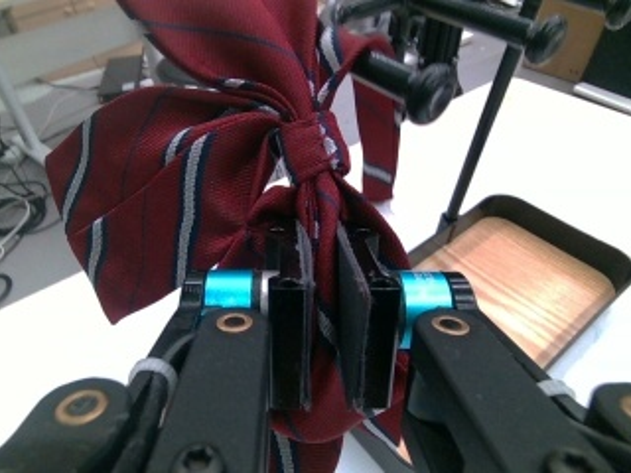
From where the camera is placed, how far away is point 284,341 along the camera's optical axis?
7.9cm

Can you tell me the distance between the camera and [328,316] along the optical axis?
0.292 ft

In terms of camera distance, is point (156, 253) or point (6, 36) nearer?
point (156, 253)

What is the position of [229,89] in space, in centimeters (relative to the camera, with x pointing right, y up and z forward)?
(-1.9, 3.3, 9.5)

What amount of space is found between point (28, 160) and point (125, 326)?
1608 millimetres

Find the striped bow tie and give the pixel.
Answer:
[253, 166]

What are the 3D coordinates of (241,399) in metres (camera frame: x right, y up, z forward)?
(-0.009, -0.021, 0.053)

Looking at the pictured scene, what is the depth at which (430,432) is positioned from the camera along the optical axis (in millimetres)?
71

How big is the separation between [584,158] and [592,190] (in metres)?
0.048

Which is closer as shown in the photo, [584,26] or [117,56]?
[584,26]

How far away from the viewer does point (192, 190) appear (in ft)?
0.315

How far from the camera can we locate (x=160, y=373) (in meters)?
0.065

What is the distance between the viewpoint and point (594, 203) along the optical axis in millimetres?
362

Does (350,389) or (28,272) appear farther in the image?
(28,272)

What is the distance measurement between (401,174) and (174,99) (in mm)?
313

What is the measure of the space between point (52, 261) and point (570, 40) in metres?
2.167

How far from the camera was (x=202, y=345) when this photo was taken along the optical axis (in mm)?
63

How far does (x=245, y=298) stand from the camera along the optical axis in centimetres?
7.9
